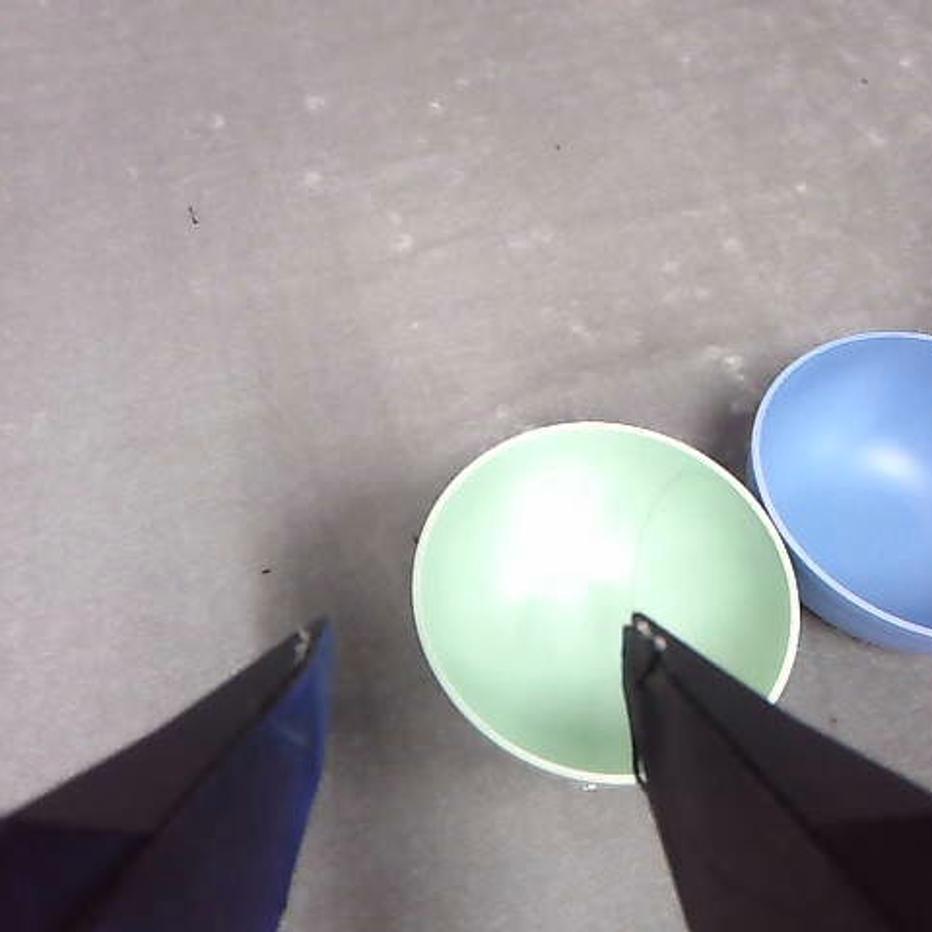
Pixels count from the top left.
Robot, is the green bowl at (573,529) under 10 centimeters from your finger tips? no
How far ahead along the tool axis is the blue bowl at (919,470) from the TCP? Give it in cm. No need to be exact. 29 centimeters
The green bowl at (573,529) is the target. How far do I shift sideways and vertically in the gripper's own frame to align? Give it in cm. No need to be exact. 4 centimeters to the right, 10 centimeters down
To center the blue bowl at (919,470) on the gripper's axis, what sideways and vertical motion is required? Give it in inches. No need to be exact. 9 inches to the right, 3 inches down
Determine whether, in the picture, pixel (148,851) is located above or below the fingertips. below
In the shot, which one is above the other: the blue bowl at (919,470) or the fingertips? the blue bowl at (919,470)
